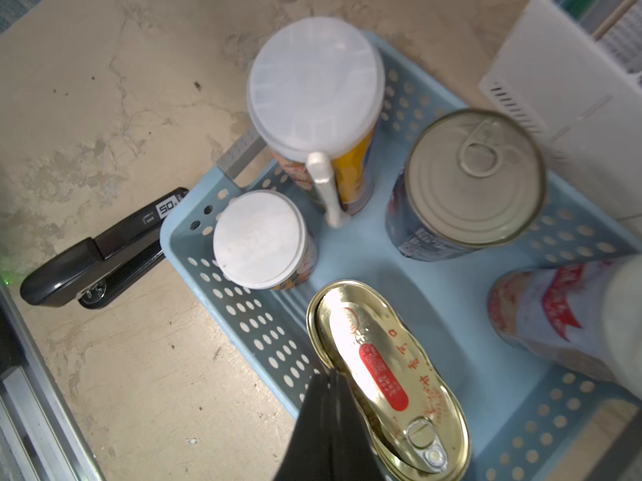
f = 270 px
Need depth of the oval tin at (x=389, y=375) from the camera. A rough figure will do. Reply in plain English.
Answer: It's roughly 8 inches from the lens.
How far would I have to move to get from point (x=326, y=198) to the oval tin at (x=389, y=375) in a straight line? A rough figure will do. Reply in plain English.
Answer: I'd say 5 inches.
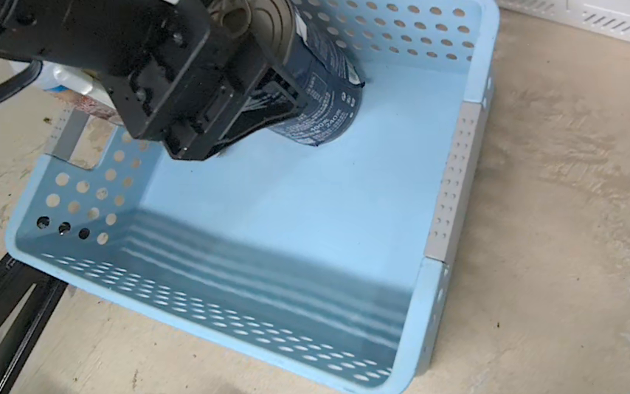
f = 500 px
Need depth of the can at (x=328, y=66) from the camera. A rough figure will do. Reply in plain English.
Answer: It's roughly 13 inches from the lens.
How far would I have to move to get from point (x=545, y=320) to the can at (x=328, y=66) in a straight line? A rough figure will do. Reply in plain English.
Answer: I'd say 8 inches.
